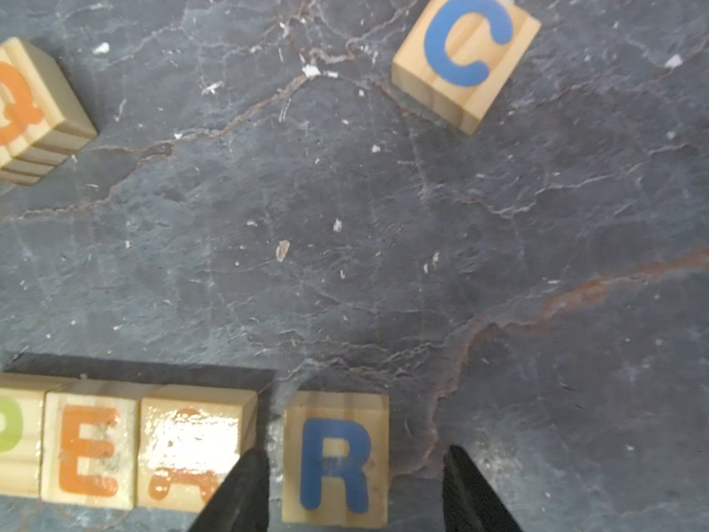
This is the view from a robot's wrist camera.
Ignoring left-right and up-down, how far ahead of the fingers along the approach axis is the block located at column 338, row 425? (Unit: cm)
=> 1.4
